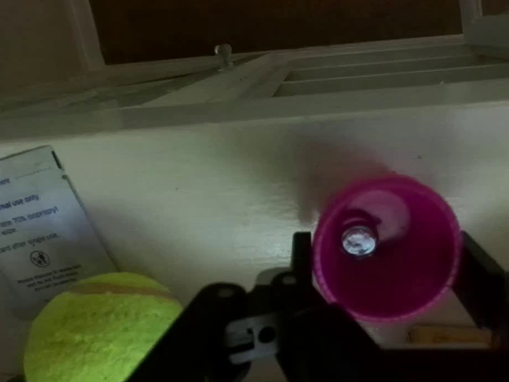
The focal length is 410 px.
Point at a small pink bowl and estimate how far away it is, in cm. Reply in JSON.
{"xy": [393, 266], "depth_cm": 17.0}
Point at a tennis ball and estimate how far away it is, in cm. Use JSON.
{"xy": [101, 332], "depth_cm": 14.9}
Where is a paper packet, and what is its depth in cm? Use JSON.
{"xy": [34, 221], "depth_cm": 18.1}
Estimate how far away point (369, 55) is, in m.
1.09
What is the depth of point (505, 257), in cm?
18.9
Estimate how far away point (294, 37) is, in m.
1.16
